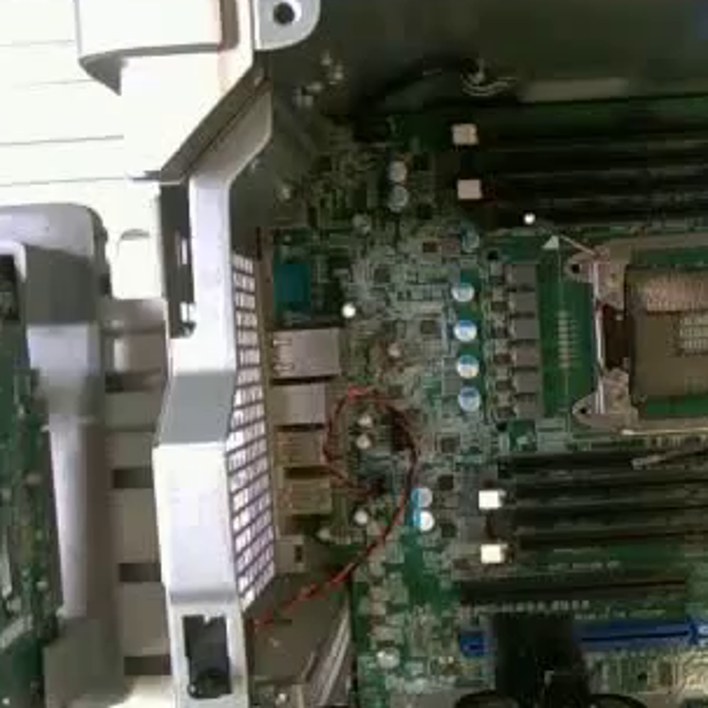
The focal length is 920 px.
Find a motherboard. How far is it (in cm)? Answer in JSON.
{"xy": [660, 370], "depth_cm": 35.9}
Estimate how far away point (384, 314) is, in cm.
36.0
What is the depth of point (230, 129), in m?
0.220
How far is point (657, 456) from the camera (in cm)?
36.0
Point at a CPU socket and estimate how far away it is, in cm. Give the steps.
Position in the image: (702, 346)
Edge pixels: (685, 237), (696, 428)
Apparent span = sqrt((696 - 685)**2 + (428 - 237)**2) = 191 px
Real span ~ 7.5 cm
Depth = focal length * real span / apparent span = 920 * 7.5 / 191 = 36.1 cm
